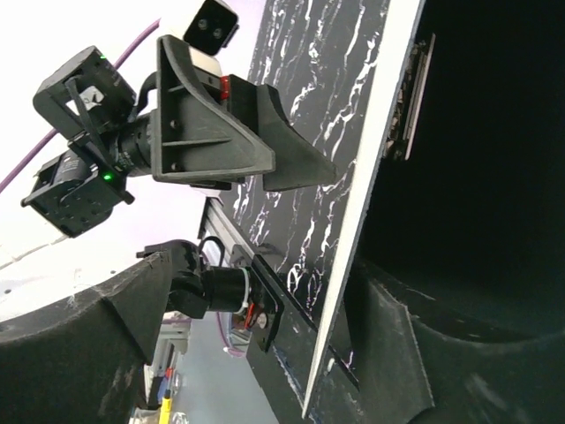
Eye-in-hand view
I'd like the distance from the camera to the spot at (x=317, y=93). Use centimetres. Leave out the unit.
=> 45.4
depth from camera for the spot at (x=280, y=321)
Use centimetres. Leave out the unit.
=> 46.0
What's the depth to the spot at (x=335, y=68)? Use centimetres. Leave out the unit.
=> 42.6
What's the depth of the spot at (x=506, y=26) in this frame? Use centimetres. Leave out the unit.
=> 23.8
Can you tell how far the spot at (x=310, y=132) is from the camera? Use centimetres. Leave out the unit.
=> 45.5
